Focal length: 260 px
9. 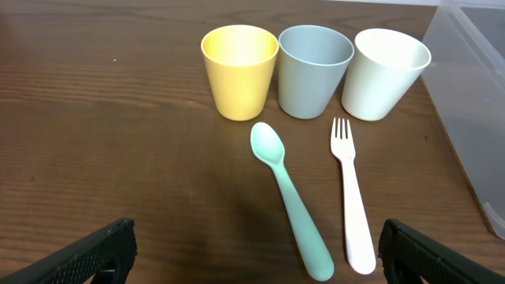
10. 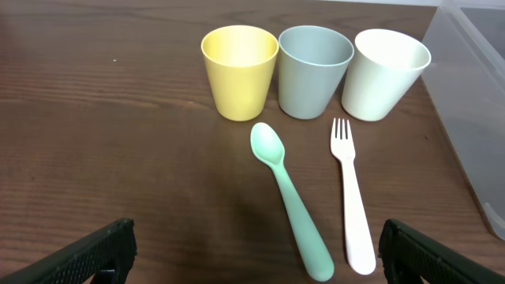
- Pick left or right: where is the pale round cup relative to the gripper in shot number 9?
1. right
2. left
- 1
